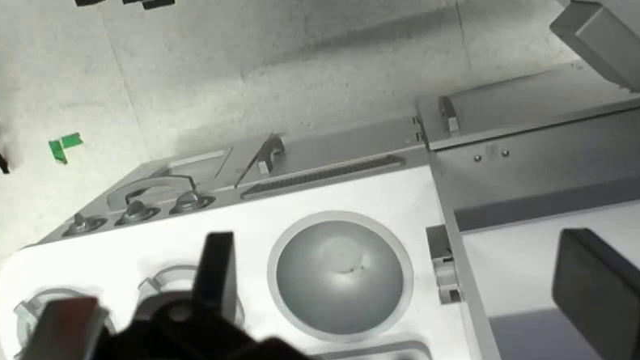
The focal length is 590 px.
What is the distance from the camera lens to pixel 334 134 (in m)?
0.930

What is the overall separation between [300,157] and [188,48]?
402 mm

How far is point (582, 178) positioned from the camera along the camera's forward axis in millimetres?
498

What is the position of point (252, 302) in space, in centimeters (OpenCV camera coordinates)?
(-8.1, 14.8, 70.9)

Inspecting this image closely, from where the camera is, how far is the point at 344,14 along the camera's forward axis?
3.449ft

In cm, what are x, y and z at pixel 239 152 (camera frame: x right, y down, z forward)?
(-13.4, -4.6, 98.6)

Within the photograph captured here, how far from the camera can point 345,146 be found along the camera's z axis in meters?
0.828

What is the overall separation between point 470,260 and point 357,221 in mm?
253

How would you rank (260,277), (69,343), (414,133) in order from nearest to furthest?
(69,343) < (260,277) < (414,133)

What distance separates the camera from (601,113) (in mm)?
645

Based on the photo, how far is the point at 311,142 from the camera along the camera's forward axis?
36.26 inches

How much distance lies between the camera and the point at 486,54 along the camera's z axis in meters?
1.042

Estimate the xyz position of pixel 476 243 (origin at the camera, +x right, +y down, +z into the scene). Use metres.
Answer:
(0.112, 0.046, 0.433)

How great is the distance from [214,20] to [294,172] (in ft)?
1.502

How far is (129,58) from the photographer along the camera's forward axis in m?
1.119

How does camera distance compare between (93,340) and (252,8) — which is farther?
(252,8)

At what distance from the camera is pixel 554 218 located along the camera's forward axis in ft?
1.442

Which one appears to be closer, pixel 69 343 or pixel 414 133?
pixel 69 343

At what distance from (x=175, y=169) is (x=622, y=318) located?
918mm

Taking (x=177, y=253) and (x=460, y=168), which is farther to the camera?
(x=177, y=253)

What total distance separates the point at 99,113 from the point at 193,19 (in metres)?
0.273

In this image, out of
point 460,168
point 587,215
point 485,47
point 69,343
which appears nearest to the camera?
point 69,343

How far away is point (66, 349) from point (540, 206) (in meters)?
0.428
